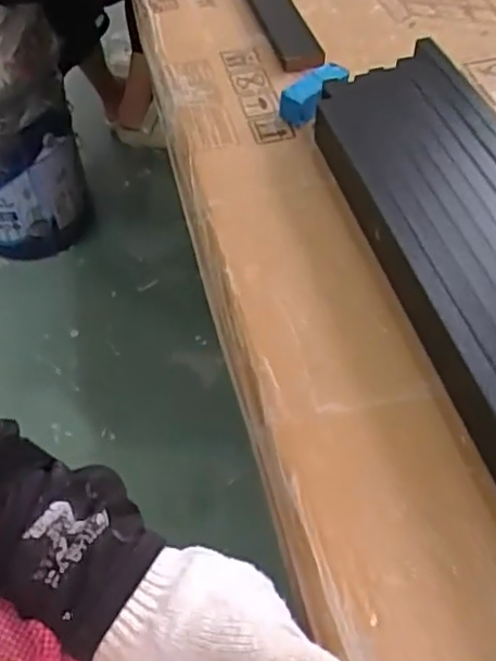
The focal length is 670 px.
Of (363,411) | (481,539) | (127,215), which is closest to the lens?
(481,539)

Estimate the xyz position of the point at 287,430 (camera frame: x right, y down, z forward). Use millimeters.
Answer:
(21, 54, 376)

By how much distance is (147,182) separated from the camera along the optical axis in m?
1.610

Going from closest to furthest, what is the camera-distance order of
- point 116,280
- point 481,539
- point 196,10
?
point 481,539 → point 196,10 → point 116,280

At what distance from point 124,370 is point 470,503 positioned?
3.401ft

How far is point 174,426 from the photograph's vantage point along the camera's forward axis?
1226 mm

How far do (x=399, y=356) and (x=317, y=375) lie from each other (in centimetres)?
5.1

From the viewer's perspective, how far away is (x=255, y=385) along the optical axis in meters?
0.402

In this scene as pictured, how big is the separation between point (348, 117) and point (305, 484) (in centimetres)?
26.3

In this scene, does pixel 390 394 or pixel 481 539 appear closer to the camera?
pixel 481 539

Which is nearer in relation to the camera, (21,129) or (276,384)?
(276,384)

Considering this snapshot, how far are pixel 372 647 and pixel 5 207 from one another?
1237 millimetres

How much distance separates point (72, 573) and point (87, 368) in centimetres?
110.1

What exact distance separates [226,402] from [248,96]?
712 millimetres

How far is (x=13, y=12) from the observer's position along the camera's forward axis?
1.060 meters

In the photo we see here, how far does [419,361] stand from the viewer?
404 millimetres

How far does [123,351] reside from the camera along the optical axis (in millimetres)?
1335

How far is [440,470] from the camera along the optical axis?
358mm

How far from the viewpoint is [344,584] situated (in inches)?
12.94

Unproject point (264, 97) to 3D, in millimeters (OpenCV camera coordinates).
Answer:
(13, -195, 554)

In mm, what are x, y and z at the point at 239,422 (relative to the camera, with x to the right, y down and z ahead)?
(-16, 157, 1172)

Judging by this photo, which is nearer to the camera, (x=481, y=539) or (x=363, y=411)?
(x=481, y=539)

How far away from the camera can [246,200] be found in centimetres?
49.4
